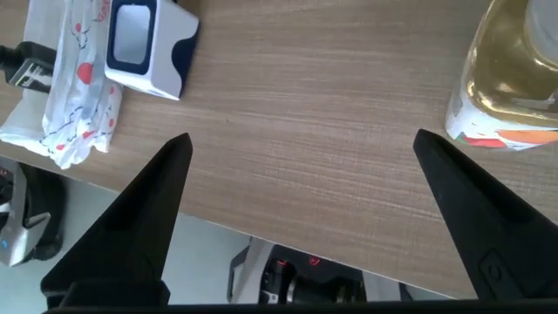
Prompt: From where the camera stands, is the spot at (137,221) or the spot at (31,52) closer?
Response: The spot at (137,221)

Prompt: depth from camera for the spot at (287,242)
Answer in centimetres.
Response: 27.0 centimeters

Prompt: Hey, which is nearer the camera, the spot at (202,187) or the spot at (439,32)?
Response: The spot at (439,32)

